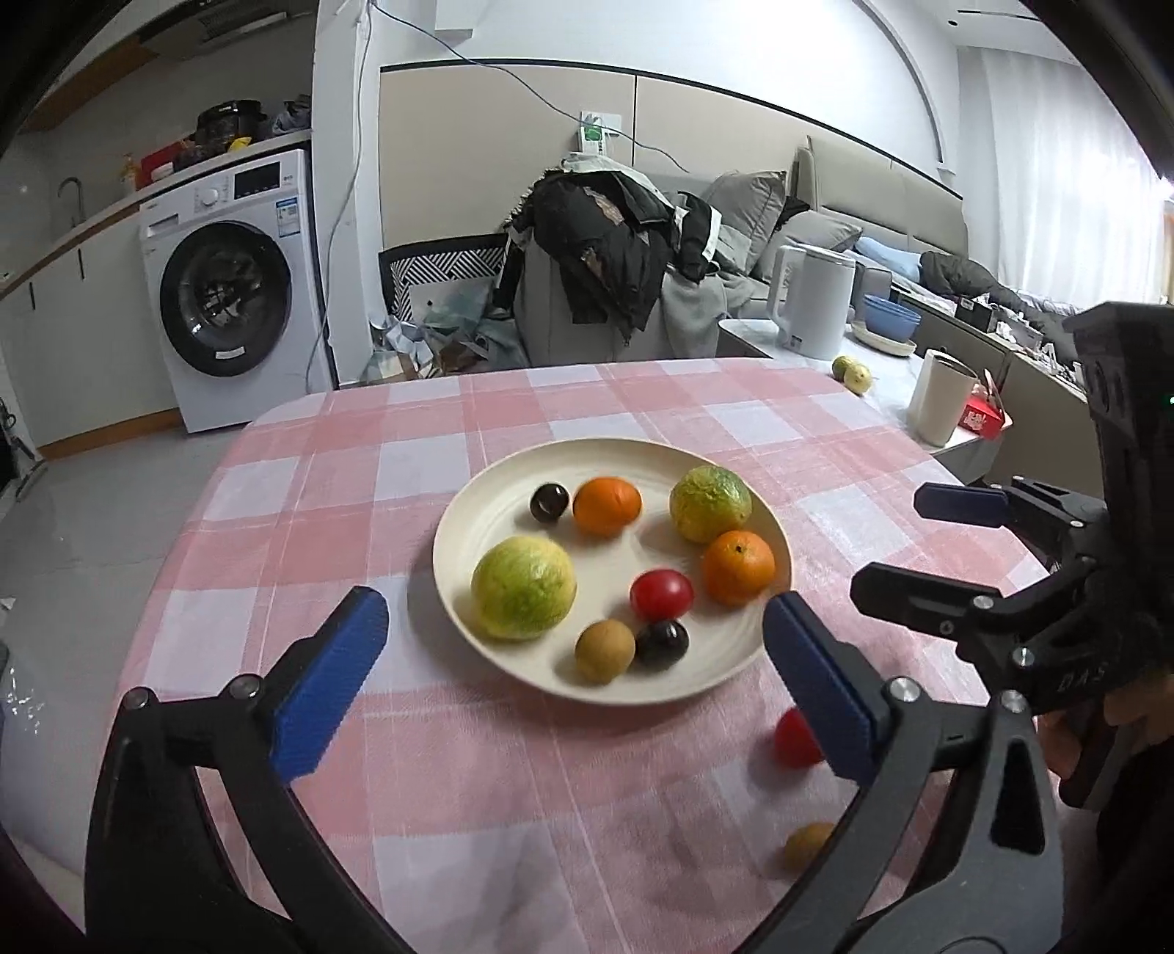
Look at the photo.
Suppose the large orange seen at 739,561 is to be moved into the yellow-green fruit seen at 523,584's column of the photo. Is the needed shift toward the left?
yes
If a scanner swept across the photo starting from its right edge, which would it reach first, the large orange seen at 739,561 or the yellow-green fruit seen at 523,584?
the large orange
